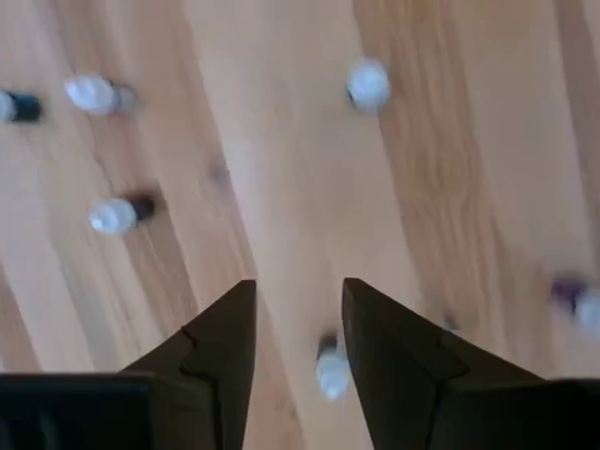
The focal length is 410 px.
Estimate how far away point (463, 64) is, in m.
0.203
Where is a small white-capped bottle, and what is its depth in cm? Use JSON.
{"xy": [100, 98], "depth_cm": 20.2}
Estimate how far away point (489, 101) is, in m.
0.204
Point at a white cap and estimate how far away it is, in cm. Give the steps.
Position in the image: (369, 85)
Opposite edges: (350, 94), (386, 76)
Size in the image = √((386 - 350)² + (94 - 76)²) = 40 px
Real size ≈ 1.7 cm
Distance = focal length × real size / size in the image = 410 × 1.7 / 40 = 17.4 cm
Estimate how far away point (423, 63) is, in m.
0.207
